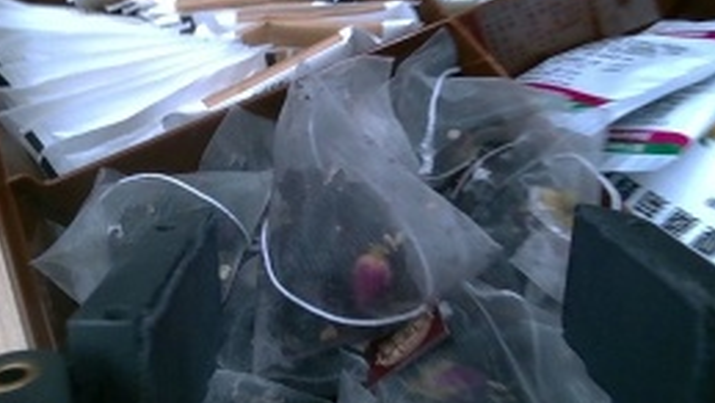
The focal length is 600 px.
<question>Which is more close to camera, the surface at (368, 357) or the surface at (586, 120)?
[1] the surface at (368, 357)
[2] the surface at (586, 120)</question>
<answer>[1] the surface at (368, 357)</answer>
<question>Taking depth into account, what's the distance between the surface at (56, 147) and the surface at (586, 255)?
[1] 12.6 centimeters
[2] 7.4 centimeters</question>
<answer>[1] 12.6 centimeters</answer>
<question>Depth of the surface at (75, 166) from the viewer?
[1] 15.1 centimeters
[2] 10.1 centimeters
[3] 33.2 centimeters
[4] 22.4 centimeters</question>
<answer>[1] 15.1 centimeters</answer>
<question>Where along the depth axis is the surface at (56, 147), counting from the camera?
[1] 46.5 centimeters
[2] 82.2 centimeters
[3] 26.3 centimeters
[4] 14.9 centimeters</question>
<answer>[4] 14.9 centimeters</answer>
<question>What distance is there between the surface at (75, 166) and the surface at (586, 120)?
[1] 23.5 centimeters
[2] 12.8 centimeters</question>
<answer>[2] 12.8 centimeters</answer>
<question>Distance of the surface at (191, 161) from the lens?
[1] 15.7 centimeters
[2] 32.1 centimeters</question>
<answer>[1] 15.7 centimeters</answer>
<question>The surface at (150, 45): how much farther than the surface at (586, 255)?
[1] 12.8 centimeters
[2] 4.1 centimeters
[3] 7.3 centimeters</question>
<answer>[3] 7.3 centimeters</answer>
